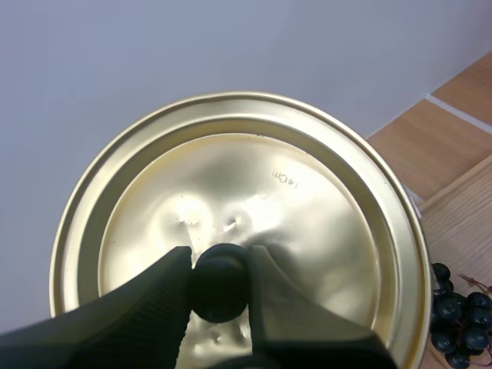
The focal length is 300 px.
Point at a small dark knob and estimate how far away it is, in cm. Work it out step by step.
Position in the image: (219, 280)
Edges: (219, 244), (219, 323)
Apparent size = 323 - 244 = 79 px
Actual size ~ 3.1 cm
Distance = focal length * actual size / apparent size = 300 * 3.1 / 79 = 11.8 cm
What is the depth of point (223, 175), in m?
0.150
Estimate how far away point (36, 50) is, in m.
0.211
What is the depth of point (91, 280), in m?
0.149
